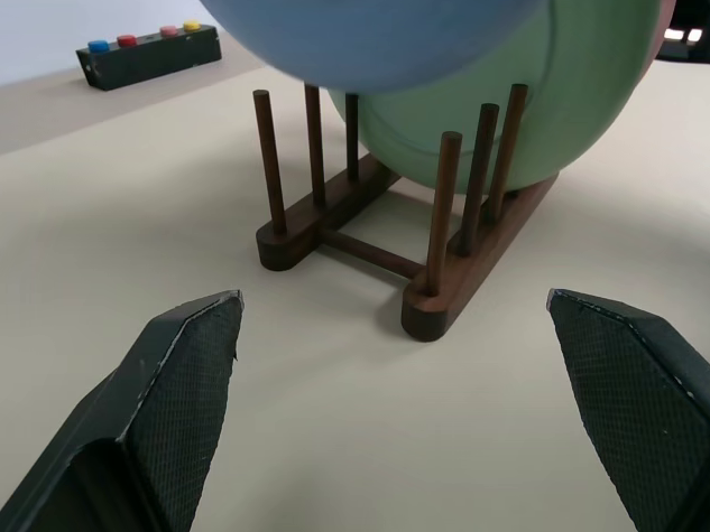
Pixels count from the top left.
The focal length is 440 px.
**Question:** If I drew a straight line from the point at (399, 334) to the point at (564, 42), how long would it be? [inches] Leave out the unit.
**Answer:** 6.1

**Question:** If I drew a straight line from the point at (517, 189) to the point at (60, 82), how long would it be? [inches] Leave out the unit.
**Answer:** 21.8

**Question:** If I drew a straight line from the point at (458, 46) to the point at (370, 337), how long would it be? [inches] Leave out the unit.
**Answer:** 5.1

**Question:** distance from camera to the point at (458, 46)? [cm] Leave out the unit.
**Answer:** 15.2

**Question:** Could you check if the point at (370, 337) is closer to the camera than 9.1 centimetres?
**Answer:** no

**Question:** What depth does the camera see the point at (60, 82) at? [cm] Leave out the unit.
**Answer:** 53.4

